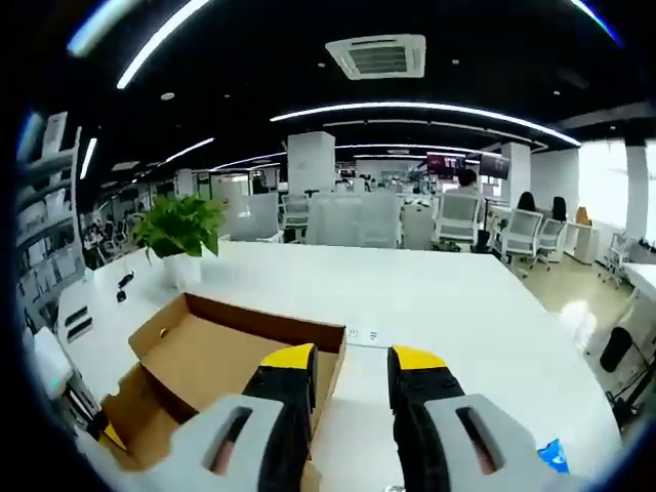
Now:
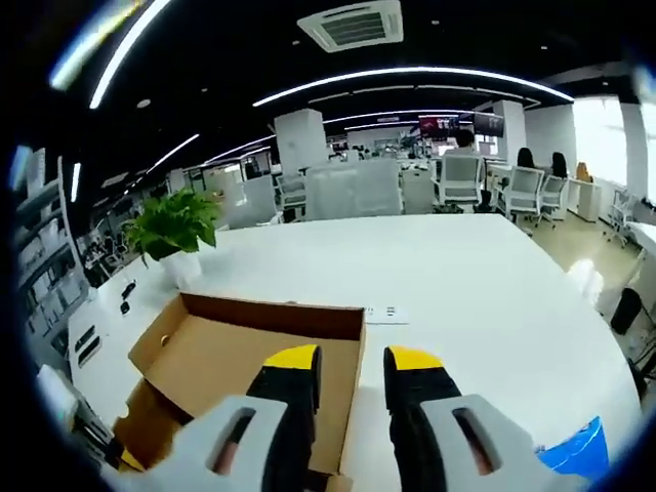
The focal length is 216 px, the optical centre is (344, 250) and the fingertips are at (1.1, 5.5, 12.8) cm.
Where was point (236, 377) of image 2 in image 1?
[230, 376]
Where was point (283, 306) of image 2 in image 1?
[276, 317]
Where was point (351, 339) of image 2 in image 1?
[332, 352]
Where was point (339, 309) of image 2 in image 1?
[326, 324]
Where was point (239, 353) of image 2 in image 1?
[234, 354]
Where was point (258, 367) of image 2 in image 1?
[254, 367]
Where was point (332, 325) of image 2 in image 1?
[318, 339]
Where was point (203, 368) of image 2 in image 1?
[199, 362]
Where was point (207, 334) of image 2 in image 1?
[205, 333]
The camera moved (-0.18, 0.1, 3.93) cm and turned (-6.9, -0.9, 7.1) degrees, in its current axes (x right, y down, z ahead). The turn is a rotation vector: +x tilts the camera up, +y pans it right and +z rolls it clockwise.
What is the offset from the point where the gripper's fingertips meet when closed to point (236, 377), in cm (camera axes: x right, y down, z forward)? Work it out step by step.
Same point in image 1: (230, 376)
Lens distortion: too large to triangulate
Estimated depth ≈ 18.3 cm
Right of the camera ≈ -11.8 cm
Down from the camera ≈ 13.9 cm
From the fingertips = (right, down, depth) - fingertips = (-11.8, 13.9, 18.3) - (1.1, 5.5, 12.8) = (-12.9, 8.4, 5.5) cm
Between the fingers? no
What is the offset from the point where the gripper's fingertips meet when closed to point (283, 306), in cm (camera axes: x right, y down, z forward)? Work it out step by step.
Same point in image 1: (276, 317)
Lens distortion: small
With the camera's turn undone = (276, 317) rotated by (6.9, 0.9, -7.1) degrees = (289, 297)
Parallax in y = 297 - 306 = -9 px, too small to triangulate
Estimated depth ≈ 22.8 cm
Right of the camera ≈ -6.8 cm
Down from the camera ≈ 6.3 cm
From the fingertips = (right, down, depth) - fingertips = (-6.8, 6.3, 22.8) - (1.1, 5.5, 12.8) = (-7.9, 0.8, 10.0) cm
Between the fingers? no
